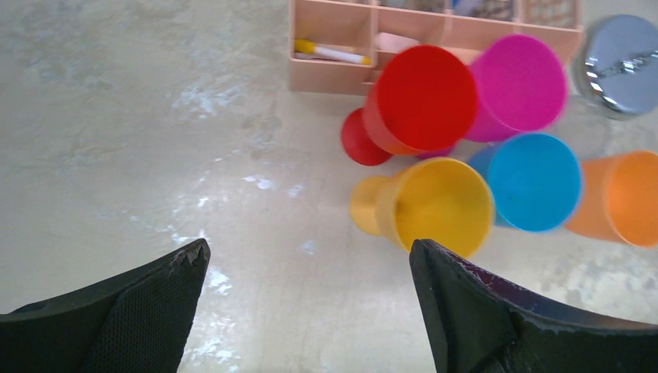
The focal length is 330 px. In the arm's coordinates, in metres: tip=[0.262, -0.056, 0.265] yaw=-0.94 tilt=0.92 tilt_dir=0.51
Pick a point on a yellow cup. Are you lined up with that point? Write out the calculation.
Yellow cup: at (431, 202)
Spot straight below the gripper: (293, 228)
Offset right in the image ≈ 0.132 m
Offset up in the image ≈ 0.028 m
Image right, in the arm's axes = (cos(yaw), sin(yaw)) = (cos(-0.94), sin(-0.94)) = (0.590, -0.808)
Image up, in the arm's axes = (-sin(yaw), cos(yaw)) = (0.808, 0.590)
Move = offset right * image right + offset up * image up = 0.132 * (0.590, -0.808) + 0.028 * (0.808, 0.590) = (0.101, -0.090) m
New position = tip + move = (0.262, -0.056) + (0.101, -0.090) = (0.363, -0.146) m
Length of the move = sqrt(0.101^2 + (-0.090)^2) = 0.135 m
Lined up (within 0.02 m)? 0.135 >= 0.02, so no
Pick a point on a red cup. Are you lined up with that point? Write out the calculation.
Red cup: at (414, 120)
Spot straight below the gripper: (293, 228)
Offset right in the image ≈ 0.101 m
Offset up in the image ≈ 0.099 m
Image right, in the arm's axes = (cos(yaw), sin(yaw)) = (cos(-0.94), sin(-0.94)) = (0.590, -0.808)
Image up, in the arm's axes = (-sin(yaw), cos(yaw)) = (0.808, 0.590)
Move = offset right * image right + offset up * image up = 0.101 * (0.590, -0.808) + 0.099 * (0.808, 0.590) = (0.140, -0.023) m
New position = tip + move = (0.262, -0.056) + (0.140, -0.023) = (0.402, -0.079) m
Length of the move = sqrt(0.140^2 + (-0.023)^2) = 0.142 m
Lined up (within 0.02 m)? 0.142 >= 0.02, so no
